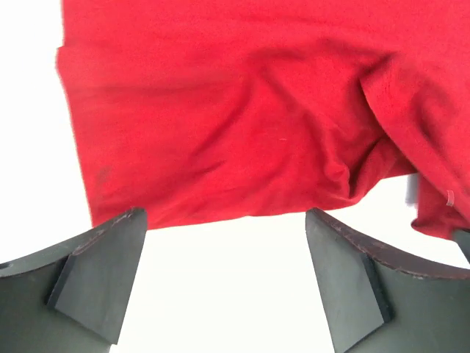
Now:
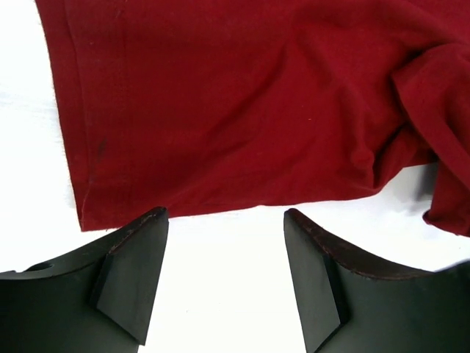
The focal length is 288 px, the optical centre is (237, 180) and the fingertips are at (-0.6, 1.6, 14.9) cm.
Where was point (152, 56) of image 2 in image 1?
[138, 101]
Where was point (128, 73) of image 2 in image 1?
[121, 115]
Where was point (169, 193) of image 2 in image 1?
[160, 206]
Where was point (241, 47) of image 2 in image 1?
[208, 86]
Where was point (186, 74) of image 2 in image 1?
[166, 111]
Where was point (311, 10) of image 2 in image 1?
[266, 50]
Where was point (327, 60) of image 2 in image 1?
[289, 89]
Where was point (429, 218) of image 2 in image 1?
[417, 225]
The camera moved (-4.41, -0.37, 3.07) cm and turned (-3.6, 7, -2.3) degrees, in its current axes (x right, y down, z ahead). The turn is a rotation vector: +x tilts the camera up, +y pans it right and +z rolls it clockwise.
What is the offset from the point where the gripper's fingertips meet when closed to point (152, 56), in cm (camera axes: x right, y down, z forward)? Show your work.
In image 1: (138, 101)
Lens distortion: small
With the camera's turn undone = (138, 101) rotated by (3.6, -7, 2.3) degrees = (98, 71)
Parallax in x = 98 - 152 = -54 px
Pixels from centre = 98 - 237 = -139 px
Depth = (focal length * move right - pixels from centre * move ahead) / parallax = (288 * (-4.41) - (-139) * 3.07) / (-54) = (-1270.08 - (-426.73)) / (-54) = -843.35 / (-54) = 15.6 cm
Right of the camera = (x - centre x) * depth / focal length = (152 - 237) * 15.6 / 288 = -4.6 cm
Down from the camera = (y - centre y) * depth / focal length = (56 - 180) * 15.6 / 288 = -6.7 cm
From the fingertips = (right, down, depth) - fingertips = (-4.6, -6.7, 15.6) - (-0.6, 1.6, 14.9) = (-4.0, -8.3, 0.7) cm
Is that point where the fingertips would close? no
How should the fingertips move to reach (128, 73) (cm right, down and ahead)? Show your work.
In image 1: (121, 115)
Lens distortion: small
With the camera's turn undone = (121, 115) rotated by (3.6, -7, 2.3) degrees = (79, 85)
Parallax in x = 79 - 128 = -49 px
Pixels from centre = 79 - 237 = -158 px
Depth = (focal length * move right - pixels from centre * move ahead) / parallax = (288 * (-4.41) - (-158) * 3.07) / (-49) = (-1270.08 - (-485.06)) / (-49) = -785.02 / (-49) = 16.0 cm
Right of the camera = (x - centre x) * depth / focal length = (128 - 237) * 16.0 / 288 = -6.1 cm
Down from the camera = (y - centre y) * depth / focal length = (73 - 180) * 16.0 / 288 = -5.9 cm
From the fingertips = (right, down, depth) - fingertips = (-6.1, -5.9, 16.0) - (-0.6, 1.6, 14.9) = (-5.5, -7.5, 1.1) cm
Is that point where the fingertips would close? no
